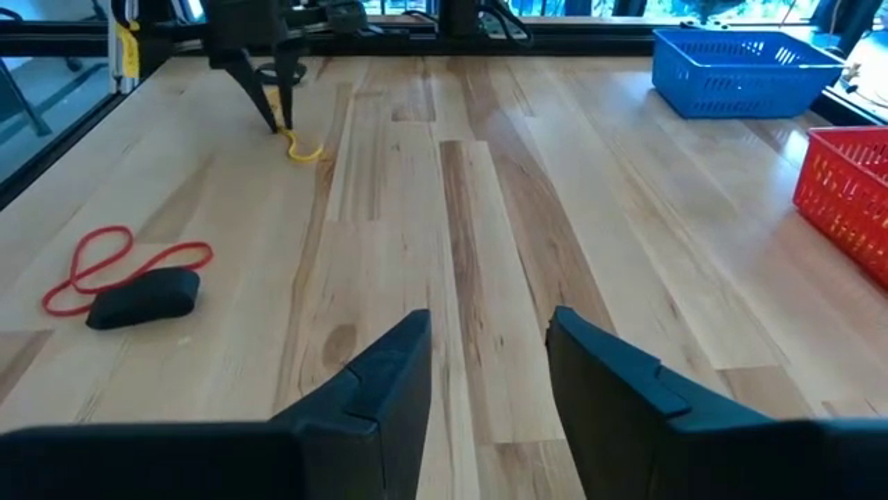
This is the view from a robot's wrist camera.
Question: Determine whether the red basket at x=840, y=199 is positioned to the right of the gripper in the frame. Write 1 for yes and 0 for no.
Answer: 1

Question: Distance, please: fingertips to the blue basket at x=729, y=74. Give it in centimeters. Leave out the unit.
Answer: 43.9

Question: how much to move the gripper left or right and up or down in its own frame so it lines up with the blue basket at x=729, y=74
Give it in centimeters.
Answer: right: 24.8 and up: 6.3

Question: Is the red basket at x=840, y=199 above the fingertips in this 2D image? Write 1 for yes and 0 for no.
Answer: 1

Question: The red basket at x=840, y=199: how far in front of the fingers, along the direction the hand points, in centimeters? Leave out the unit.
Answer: 20.1

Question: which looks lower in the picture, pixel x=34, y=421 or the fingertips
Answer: pixel x=34, y=421

